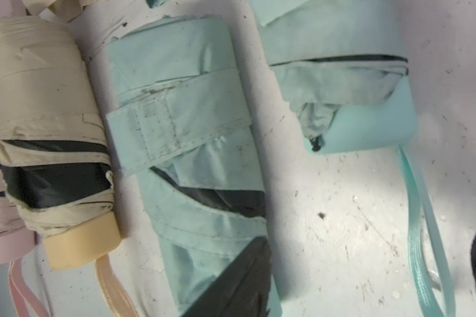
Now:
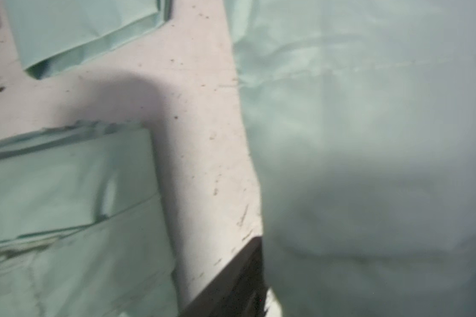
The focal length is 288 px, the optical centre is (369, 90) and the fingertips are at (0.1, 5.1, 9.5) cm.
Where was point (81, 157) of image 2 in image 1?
[188, 30]
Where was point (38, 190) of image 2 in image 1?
[165, 51]
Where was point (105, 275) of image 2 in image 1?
[209, 110]
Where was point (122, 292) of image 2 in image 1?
[220, 123]
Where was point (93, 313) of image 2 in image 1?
[204, 132]
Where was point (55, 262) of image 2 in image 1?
[179, 96]
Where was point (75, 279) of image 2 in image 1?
[192, 109]
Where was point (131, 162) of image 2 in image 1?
[218, 38]
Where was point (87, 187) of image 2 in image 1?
[193, 50]
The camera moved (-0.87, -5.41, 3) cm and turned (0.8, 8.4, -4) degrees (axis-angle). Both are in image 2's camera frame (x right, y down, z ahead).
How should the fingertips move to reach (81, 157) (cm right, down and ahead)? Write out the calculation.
Same point in image 1: (188, 30)
Lens distortion: small
With the camera's turn undone = (188, 30) rotated by (-0.8, -8.4, 4) degrees = (129, 12)
Disparity in y = 12 − 157 = -145 px
Pixels from centre = 12 − 90 = -78 px
Depth = (focal length × move down − pixels from centre × move ahead) / disparity = (288 × (-5.41) − (-78) × 3) / (-145) = (-1558.08 − (-234)) / (-145) = -1324.08 / (-145) = 9.1 cm
Right of the camera ≈ -9.2 cm
Down from the camera ≈ 2.0 cm
From the fingertips = (right, down, depth) − fingertips = (-9.2, 2.0, 9.1) − (0.1, 5.1, 9.5) = (-9.3, -3.1, -0.4) cm
Between the fingers? no
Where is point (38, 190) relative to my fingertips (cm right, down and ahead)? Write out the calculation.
Same point in image 1: (165, 51)
Lens distortion: small
With the camera's turn undone = (165, 51) rotated by (-0.8, -8.4, 4) degrees = (98, 33)
Disparity in y = 33 − 190 = -157 px
Pixels from centre = 33 − 90 = -57 px
Depth = (focal length × move down − pixels from centre × move ahead) / disparity = (288 × (-5.41) − (-57) × 3) / (-157) = (-1558.08 − (-171)) / (-157) = -1387.08 / (-157) = 8.8 cm
Right of the camera ≈ -10.1 cm
Down from the camera ≈ 2.9 cm
From the fingertips = (right, down, depth) − fingertips = (-10.1, 2.9, 8.8) − (0.1, 5.1, 9.5) = (-10.2, -2.2, -0.7) cm
Between the fingers? no
